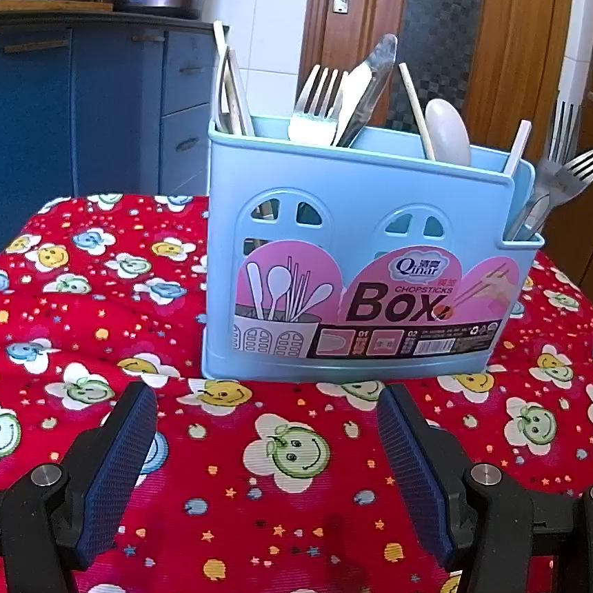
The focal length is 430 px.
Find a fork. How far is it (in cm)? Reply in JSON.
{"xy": [315, 116], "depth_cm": 21.3}
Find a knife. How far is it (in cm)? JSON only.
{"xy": [369, 78], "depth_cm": 20.7}
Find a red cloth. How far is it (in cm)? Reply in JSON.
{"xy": [227, 539], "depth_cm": 15.0}
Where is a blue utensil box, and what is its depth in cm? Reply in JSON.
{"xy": [361, 262], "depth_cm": 19.5}
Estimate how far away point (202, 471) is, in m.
0.174
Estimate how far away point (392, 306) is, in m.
0.210
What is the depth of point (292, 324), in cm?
21.3
